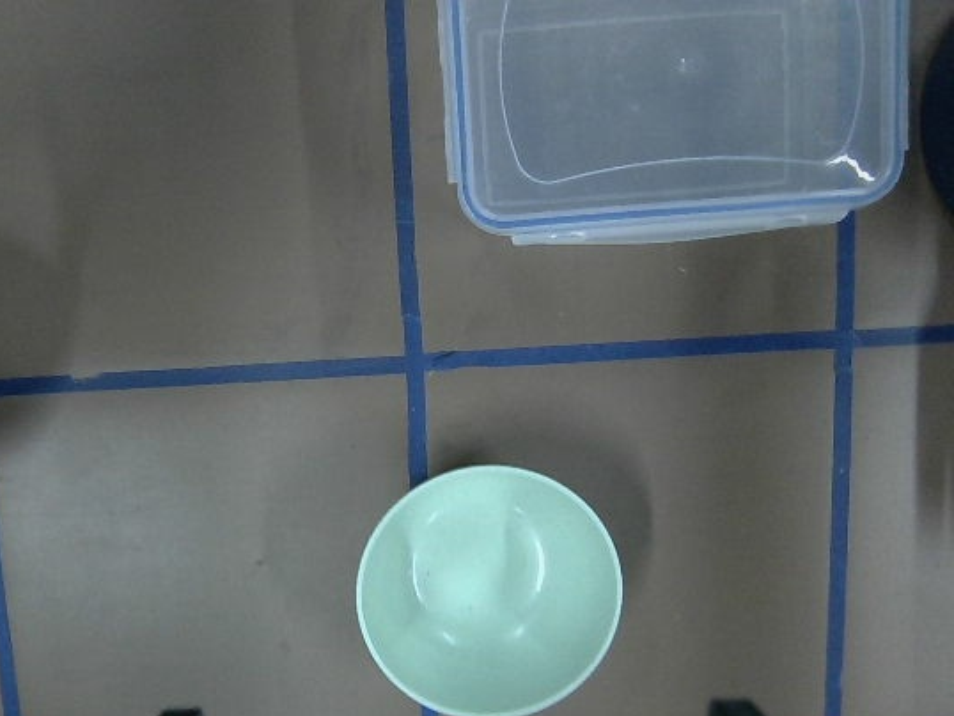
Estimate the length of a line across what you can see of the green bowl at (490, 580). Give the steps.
Real size ≈ 13.5 cm
Edges: (357, 593), (621, 593)
Size in pixels = 621 − 357 = 264 px
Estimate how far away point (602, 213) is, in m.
0.366
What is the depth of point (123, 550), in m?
0.468
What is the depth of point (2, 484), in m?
0.463
